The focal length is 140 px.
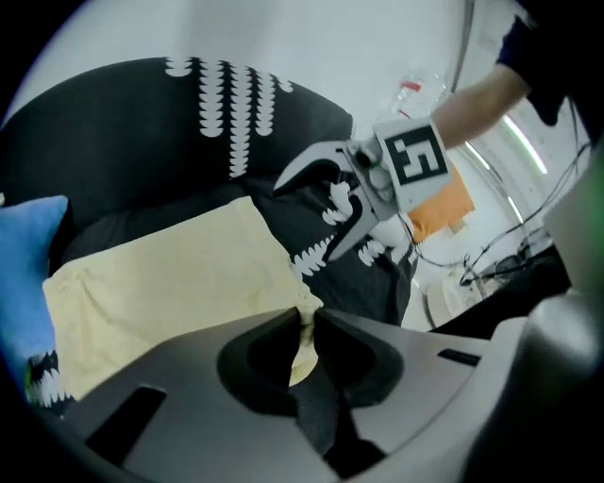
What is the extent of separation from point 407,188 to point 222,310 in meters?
0.250

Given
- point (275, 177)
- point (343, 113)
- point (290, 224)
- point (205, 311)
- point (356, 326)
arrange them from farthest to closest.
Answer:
point (343, 113) > point (275, 177) > point (290, 224) > point (205, 311) > point (356, 326)

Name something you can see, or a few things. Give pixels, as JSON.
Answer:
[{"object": "cloth", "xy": [170, 283]}]

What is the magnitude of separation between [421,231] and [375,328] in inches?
23.58

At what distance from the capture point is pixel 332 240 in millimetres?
184

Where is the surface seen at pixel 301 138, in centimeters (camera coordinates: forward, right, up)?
(40.2, -0.7, 32.8)

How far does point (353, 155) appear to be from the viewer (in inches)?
5.63

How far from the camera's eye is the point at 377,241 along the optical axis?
0.367 m

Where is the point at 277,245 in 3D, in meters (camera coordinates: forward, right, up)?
(0.243, -0.044, -0.010)

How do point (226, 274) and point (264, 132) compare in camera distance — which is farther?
point (264, 132)

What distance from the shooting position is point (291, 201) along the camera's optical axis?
13.94 inches

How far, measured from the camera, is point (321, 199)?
1.352ft

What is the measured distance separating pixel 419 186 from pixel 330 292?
0.664 ft

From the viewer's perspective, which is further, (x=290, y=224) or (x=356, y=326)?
(x=290, y=224)

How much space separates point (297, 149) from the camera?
0.420 m

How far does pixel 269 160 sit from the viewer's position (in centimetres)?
37.2

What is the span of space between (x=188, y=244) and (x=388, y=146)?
0.286 meters

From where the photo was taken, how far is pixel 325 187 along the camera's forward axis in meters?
0.465
